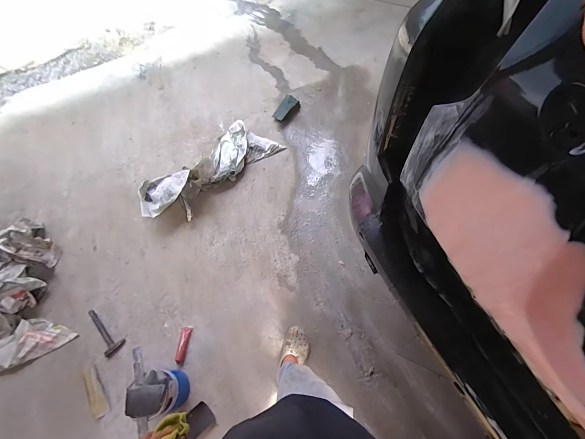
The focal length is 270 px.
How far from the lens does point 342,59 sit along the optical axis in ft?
7.204

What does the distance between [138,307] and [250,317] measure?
0.553 m

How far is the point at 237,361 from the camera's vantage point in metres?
1.226

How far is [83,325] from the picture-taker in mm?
1314

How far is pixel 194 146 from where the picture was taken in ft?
6.038

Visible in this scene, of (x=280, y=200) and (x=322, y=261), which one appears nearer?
(x=322, y=261)

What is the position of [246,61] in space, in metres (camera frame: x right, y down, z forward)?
(-0.389, -1.341, 2.343)

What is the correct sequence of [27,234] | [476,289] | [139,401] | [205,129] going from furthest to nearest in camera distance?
[205,129] → [27,234] → [139,401] → [476,289]

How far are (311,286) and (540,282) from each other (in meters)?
1.095

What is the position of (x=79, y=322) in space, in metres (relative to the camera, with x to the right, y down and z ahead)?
(-1.020, 0.494, 1.314)

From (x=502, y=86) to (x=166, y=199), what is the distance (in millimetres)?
1513

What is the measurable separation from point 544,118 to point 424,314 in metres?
0.516

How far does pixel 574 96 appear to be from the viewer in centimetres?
26.8

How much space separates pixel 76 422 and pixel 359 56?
9.005 ft

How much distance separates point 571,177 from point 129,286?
1.633 meters

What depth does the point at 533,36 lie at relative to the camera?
28.9 cm

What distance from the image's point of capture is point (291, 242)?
1.515 meters

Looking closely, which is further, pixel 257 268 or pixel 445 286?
pixel 257 268

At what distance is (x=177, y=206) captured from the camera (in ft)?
5.114

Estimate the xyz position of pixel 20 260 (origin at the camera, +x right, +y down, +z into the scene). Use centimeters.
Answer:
(-126.5, 19.0, 127.9)

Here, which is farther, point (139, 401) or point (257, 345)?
point (257, 345)

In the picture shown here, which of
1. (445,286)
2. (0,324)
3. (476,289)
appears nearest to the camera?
(476,289)

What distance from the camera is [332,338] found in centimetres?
125.3
